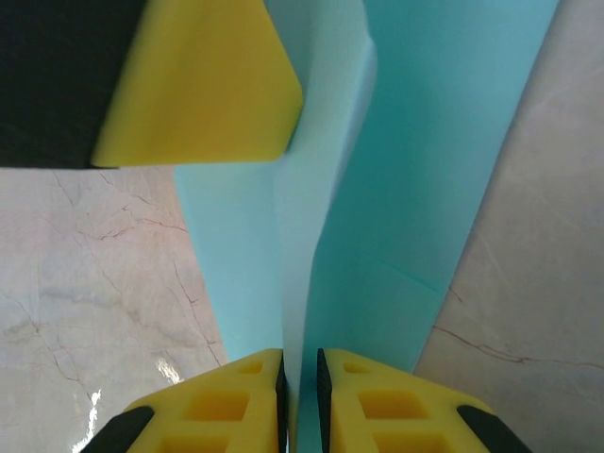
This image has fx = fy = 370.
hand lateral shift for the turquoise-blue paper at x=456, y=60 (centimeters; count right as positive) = 3
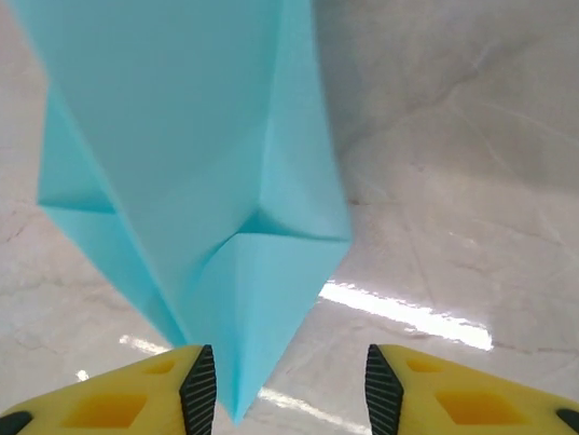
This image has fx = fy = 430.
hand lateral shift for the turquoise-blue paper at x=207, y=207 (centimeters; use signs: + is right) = -3
